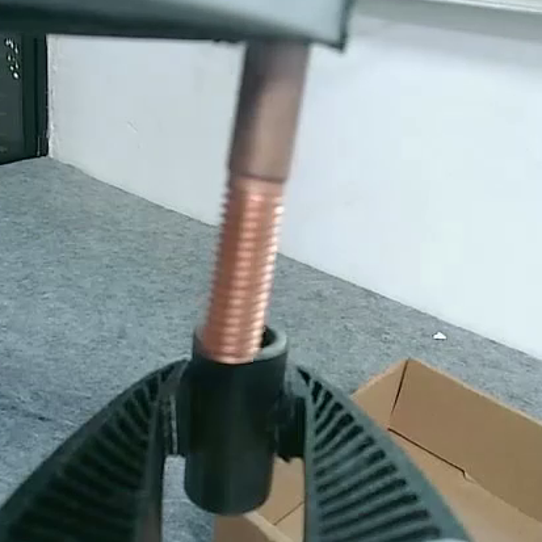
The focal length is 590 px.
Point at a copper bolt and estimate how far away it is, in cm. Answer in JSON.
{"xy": [274, 66], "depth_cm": 9.4}
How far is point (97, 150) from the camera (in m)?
0.715
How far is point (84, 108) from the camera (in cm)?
71.2
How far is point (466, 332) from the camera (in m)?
0.479
